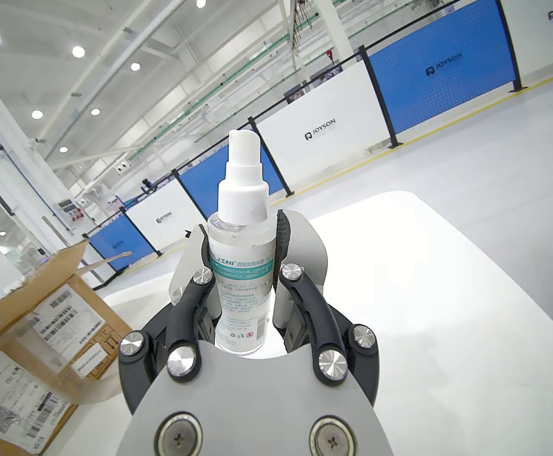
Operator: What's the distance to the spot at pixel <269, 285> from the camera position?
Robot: 11.5cm.
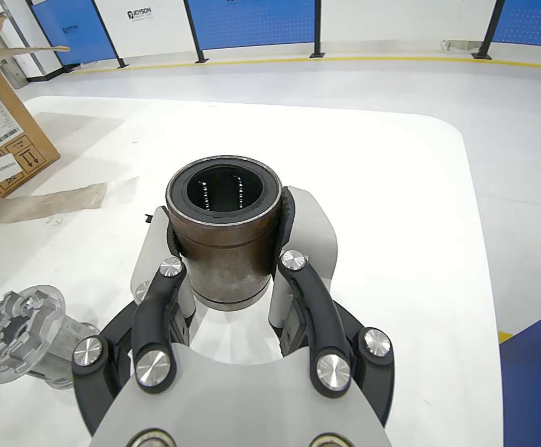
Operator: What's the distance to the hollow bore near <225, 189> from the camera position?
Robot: 11.9cm.
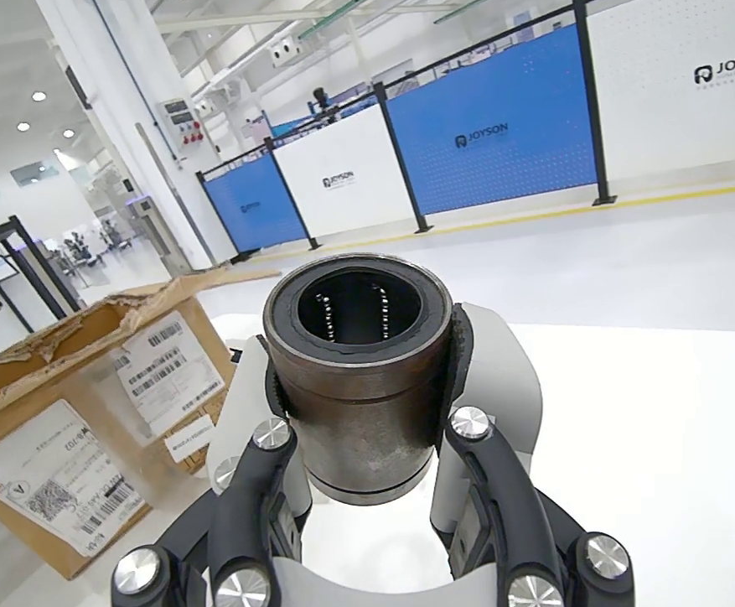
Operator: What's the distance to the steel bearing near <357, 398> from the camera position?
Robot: 9.6cm.
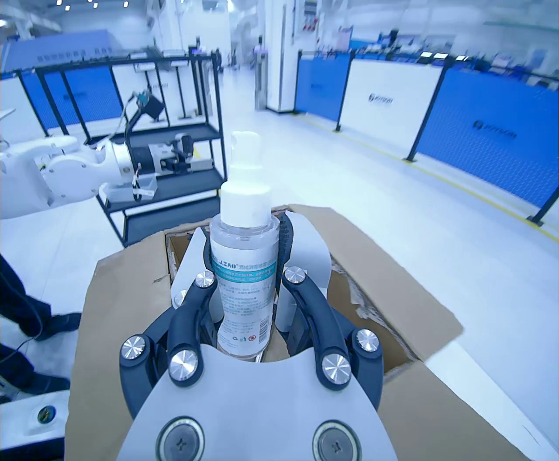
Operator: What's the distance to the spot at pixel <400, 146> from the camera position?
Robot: 285.4cm.
